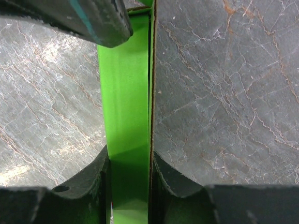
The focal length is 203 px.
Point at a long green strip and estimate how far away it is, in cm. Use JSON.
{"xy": [126, 93], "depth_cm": 9.3}
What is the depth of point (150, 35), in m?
0.081
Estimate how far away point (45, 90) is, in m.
0.187
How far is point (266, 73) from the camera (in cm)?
17.8
